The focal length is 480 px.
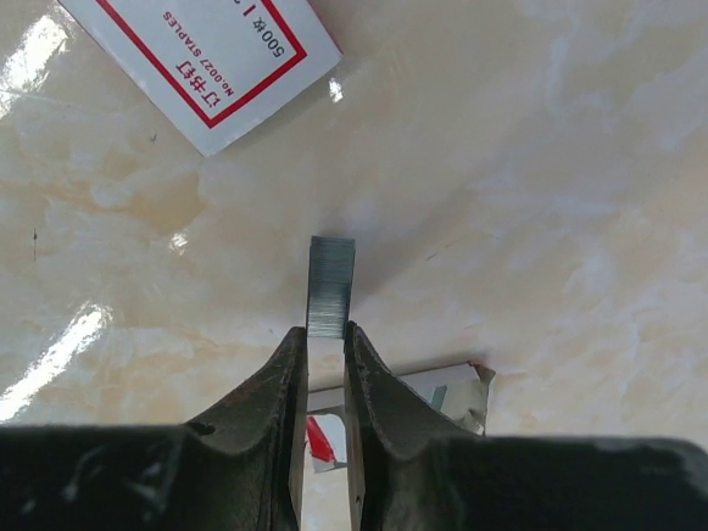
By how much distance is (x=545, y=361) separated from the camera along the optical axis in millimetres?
193

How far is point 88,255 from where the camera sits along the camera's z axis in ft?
0.42

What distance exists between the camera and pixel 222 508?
0.144ft

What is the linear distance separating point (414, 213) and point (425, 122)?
2.7cm

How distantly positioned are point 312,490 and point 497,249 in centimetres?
14.0

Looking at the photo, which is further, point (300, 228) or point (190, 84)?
point (300, 228)

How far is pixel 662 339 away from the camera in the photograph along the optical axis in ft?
0.66

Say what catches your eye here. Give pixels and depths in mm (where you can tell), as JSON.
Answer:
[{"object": "small inner tray", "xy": [438, 396]}, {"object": "red label", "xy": [194, 49], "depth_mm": 94}]

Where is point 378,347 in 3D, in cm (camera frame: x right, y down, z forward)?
(0.9, 2.9, 17.1)

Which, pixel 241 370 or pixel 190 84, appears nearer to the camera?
pixel 190 84

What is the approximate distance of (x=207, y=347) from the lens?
15.6 cm

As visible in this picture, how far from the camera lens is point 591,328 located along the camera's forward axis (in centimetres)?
18.7

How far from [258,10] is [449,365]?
5.46 inches

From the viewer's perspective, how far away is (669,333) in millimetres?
198

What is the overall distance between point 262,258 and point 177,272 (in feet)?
0.08

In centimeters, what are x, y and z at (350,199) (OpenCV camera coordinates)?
(-0.1, -1.9, 13.5)

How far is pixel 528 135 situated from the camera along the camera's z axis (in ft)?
0.44

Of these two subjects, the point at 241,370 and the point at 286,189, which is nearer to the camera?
the point at 286,189
